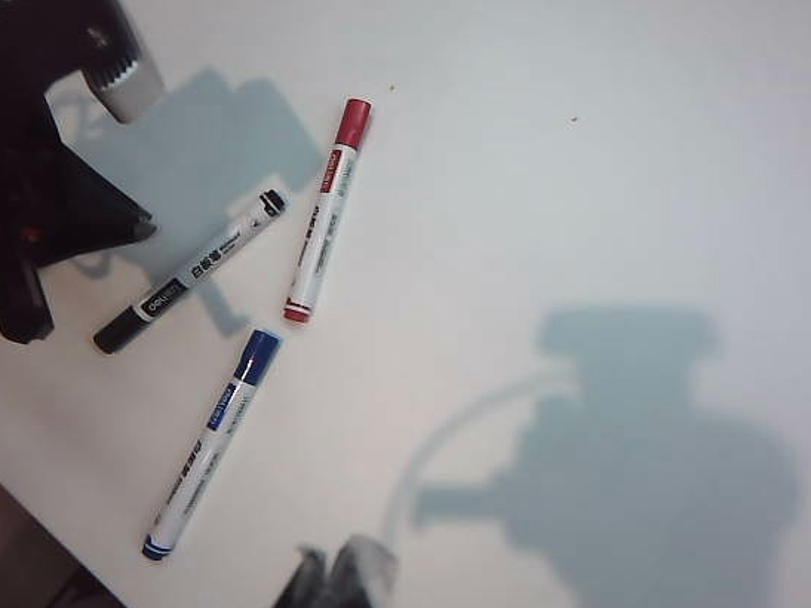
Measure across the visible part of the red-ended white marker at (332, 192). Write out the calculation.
True size ≈ 14.4 cm
Edge pixels: (295, 321), (359, 100)
Size in pixels = √((359 − 295)² + (321 − 100)²) = 230 px
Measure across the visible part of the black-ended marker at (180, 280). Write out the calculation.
True size ≈ 14.5 cm
Edge pixels: (101, 348), (281, 195)
Size in pixels = √((281 − 101)² + (348 − 195)²) = 236 px
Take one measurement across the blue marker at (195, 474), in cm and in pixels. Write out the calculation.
True size ≈ 14.5 cm
Edge pixels: (152, 558), (269, 334)
Size in pixels = √((269 − 152)² + (558 − 334)²) = 253 px
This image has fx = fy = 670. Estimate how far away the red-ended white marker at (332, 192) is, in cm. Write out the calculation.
Depth = focal length × true size ÷ size in pixels = 670 × 14.4 ÷ 230 = 41.9 cm
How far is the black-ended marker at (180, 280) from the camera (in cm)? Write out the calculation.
Depth = focal length × true size ÷ size in pixels = 670 × 14.5 ÷ 236 = 41.2 cm
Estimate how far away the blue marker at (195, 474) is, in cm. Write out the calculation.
Depth = focal length × true size ÷ size in pixels = 670 × 14.5 ÷ 253 = 38.4 cm
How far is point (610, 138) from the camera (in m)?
0.414
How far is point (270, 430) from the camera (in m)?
0.408
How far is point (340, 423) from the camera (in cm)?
40.5
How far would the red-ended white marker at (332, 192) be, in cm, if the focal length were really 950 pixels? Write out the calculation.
Depth = focal length × true size ÷ size in pixels = 950 × 14.4 ÷ 230 = 59.5 cm
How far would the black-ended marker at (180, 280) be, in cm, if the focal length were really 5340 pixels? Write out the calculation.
Depth = focal length × true size ÷ size in pixels = 5340 × 14.5 ÷ 236 = 328.1 cm
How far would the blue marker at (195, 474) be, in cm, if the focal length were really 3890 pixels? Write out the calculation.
Depth = focal length × true size ÷ size in pixels = 3890 × 14.5 ÷ 253 = 222.9 cm
